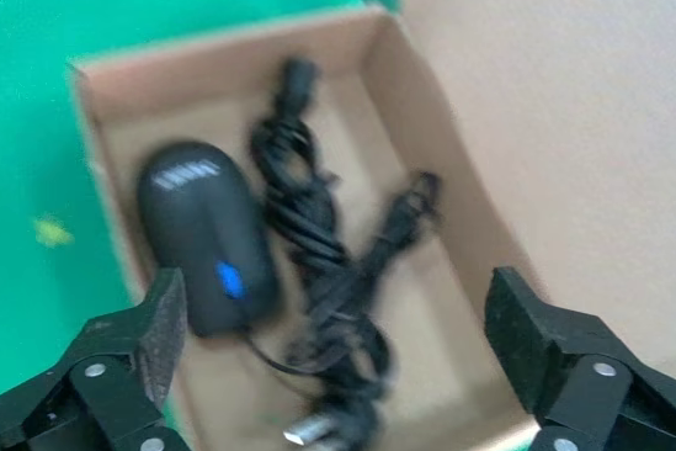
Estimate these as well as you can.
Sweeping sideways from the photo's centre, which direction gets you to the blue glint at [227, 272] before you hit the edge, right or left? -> Left.
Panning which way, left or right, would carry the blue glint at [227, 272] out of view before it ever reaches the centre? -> Right.
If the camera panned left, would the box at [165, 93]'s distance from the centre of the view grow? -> No.
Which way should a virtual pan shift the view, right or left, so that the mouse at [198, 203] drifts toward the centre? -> Left.
